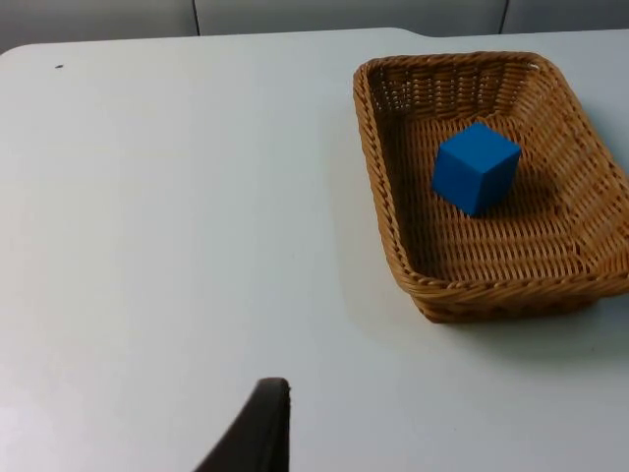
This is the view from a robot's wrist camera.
**Who is nearer to the camera, the woven wicker basket located at [393, 237] or the surface at [45, 63]?
A. the surface at [45, 63]
B. the woven wicker basket located at [393, 237]**
B

**Camera distance of the surface at [164, 306]?
A. 0.76 metres
B. 0.21 metres
C. 0.32 metres
D. 0.49 metres**
D

**For this image, determine the depth of the surface at [96, 241].
A. 2.27 metres
B. 1.11 metres
C. 0.54 metres
D. 0.26 metres**
C

